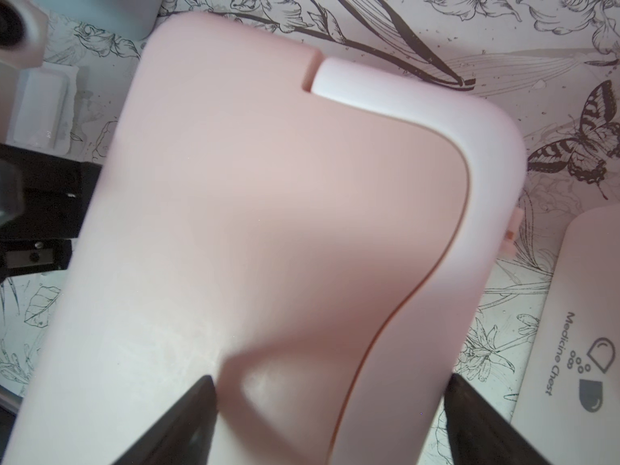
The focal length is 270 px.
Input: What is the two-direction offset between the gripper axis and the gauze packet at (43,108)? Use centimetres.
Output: You'd move 31.3cm to the left and 7.2cm up.
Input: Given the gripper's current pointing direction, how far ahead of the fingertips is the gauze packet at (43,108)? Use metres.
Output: 0.256m in the pointing direction.
